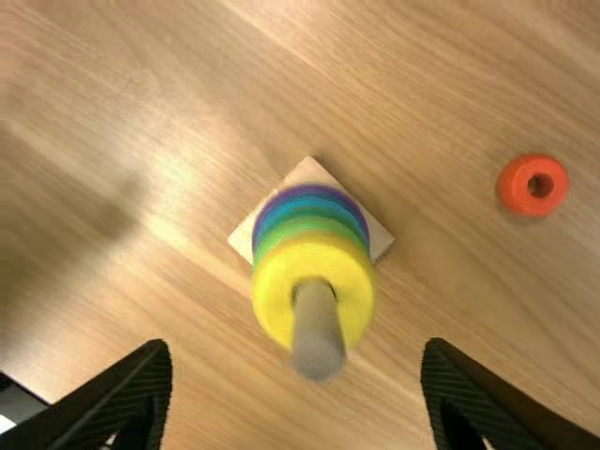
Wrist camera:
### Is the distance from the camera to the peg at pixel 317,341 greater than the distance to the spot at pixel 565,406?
No

